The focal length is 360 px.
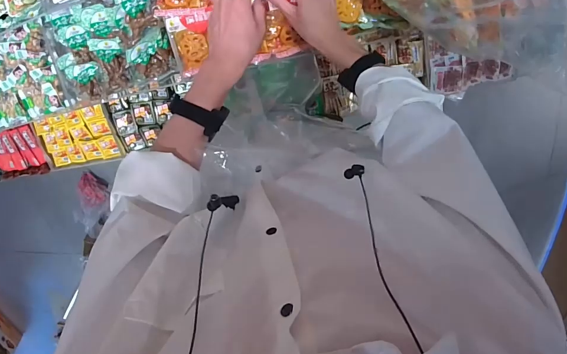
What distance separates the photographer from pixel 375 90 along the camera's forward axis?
0.452m

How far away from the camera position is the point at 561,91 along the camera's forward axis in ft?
4.624

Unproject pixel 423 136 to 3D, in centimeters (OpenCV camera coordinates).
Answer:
(16.0, -4.1, 39.1)

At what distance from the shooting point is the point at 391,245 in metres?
0.297

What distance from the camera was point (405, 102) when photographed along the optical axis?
0.423m

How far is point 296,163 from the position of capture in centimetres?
51.6

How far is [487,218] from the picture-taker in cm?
30.6

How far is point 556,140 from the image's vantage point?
160.8 cm

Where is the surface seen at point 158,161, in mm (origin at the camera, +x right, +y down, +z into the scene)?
(-140, -14, 388)

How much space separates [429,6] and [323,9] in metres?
0.164

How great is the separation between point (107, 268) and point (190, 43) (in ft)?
1.385

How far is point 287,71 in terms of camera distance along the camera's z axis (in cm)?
76.9

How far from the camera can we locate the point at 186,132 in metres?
0.421

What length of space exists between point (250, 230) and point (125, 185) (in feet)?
0.486

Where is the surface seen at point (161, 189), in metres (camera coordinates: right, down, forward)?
(-0.132, 0.016, 0.379)
